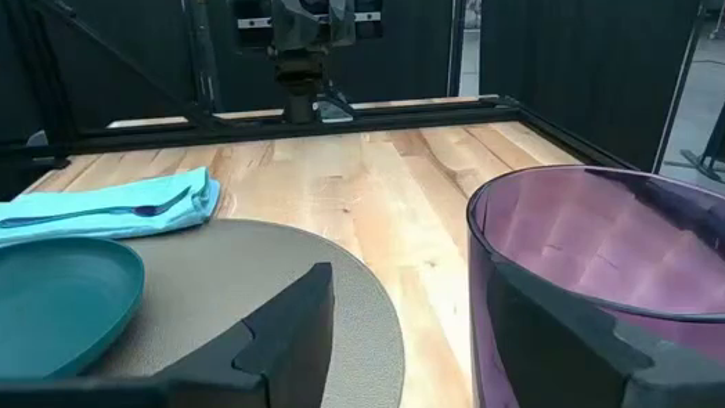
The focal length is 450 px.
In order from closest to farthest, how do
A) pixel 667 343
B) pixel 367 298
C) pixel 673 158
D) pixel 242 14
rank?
pixel 667 343
pixel 367 298
pixel 242 14
pixel 673 158

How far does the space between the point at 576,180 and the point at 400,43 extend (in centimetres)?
148.2

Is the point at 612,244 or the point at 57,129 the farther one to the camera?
the point at 57,129

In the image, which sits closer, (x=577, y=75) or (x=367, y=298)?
(x=367, y=298)

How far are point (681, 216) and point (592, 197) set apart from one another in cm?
3.0

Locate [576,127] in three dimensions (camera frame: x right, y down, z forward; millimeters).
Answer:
(833, -297, 1737)

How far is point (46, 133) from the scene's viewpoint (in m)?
0.671

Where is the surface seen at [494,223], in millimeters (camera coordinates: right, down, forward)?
(49, 7, 167)

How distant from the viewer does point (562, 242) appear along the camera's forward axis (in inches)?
7.05

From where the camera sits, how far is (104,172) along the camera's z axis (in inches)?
24.58

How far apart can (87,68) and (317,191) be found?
1.017 m

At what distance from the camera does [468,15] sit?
155.6 centimetres

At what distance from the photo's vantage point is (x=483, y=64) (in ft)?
5.189

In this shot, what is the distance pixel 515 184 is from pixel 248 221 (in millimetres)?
356

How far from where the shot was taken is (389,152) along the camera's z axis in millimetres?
650

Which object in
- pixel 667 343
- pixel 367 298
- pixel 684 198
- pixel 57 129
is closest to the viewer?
pixel 667 343

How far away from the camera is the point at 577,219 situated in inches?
6.97

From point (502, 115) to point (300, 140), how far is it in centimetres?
34.9

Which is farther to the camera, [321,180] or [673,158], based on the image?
[673,158]

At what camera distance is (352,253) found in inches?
16.40

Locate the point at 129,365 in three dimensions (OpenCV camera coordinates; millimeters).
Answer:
(-158, 109, 303)

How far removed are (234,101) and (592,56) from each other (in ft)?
4.226

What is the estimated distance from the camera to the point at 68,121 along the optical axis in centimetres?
68.0
